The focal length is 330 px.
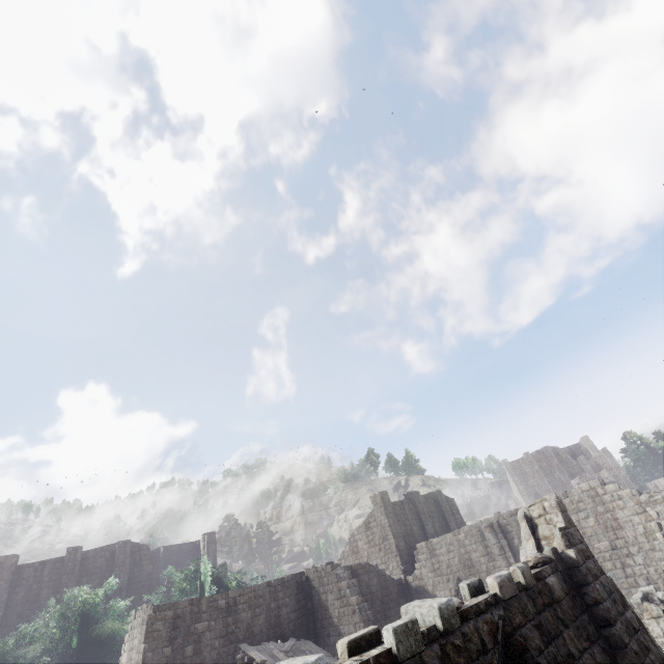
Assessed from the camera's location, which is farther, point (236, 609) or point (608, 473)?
point (608, 473)

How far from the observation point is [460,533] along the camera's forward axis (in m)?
25.2

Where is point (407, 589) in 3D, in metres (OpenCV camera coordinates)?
(6.17, 21.14, 27.22)

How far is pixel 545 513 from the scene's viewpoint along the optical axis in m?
9.52

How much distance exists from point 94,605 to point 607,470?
8071 centimetres

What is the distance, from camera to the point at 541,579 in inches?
281

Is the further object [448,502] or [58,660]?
[448,502]

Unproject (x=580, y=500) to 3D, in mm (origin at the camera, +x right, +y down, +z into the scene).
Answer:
(15097, 10244, 20172)

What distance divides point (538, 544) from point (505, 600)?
4322 millimetres

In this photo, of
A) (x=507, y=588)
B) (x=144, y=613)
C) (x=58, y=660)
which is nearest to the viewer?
(x=507, y=588)

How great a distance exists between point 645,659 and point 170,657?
20.4m

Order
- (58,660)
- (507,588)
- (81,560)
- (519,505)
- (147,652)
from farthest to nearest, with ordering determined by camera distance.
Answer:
(519,505), (81,560), (58,660), (147,652), (507,588)

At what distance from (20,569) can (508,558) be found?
4260cm

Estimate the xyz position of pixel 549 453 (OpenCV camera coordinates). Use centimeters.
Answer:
(4861, 2726, 7425)

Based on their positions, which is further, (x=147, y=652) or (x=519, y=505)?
(x=519, y=505)

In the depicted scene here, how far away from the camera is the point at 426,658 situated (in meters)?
4.50

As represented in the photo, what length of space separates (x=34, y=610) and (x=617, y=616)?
1752 inches

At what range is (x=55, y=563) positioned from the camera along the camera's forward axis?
32.4m

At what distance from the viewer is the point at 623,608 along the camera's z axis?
7906mm

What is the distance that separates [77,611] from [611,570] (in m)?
37.0

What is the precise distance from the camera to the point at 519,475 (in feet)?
244

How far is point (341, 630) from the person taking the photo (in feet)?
65.1

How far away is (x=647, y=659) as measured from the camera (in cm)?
722
